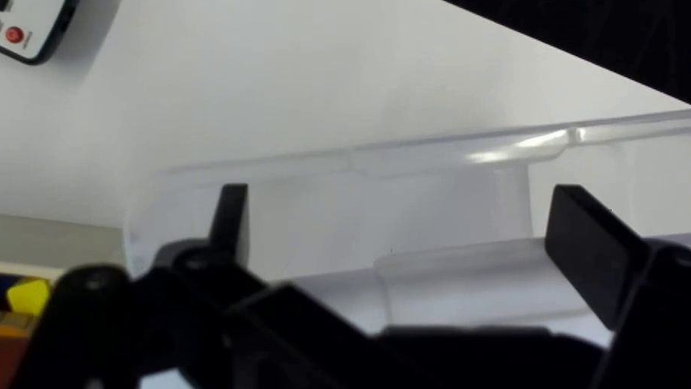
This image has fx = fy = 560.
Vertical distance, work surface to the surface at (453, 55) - 0.0 cm
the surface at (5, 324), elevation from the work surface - 7.4 cm
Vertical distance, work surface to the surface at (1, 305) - 5.6 cm
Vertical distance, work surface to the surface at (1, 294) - 5.6 cm
